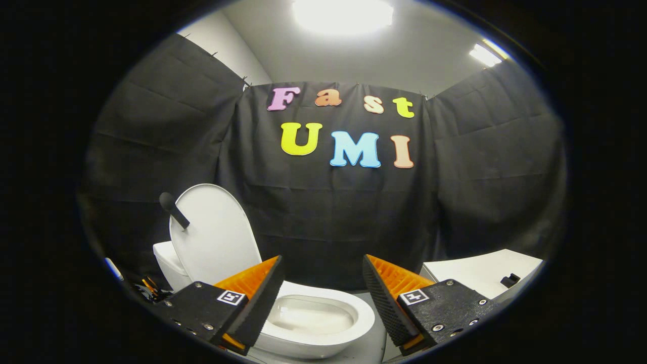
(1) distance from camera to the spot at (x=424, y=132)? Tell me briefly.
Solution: About 119 centimeters.
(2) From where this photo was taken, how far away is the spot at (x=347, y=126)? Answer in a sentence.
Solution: The camera is 121 centimeters from the spot at (x=347, y=126).
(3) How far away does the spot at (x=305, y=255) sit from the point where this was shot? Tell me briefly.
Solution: Approximately 110 centimeters.
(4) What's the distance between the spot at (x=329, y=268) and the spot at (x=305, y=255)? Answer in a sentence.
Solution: It comes to 22 centimeters.
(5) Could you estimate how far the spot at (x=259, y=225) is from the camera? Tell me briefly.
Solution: Close to 111 centimeters.
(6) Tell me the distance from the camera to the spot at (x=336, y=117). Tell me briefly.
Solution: Approximately 122 centimeters.
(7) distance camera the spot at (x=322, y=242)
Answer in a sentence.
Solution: I'd say 111 centimeters.
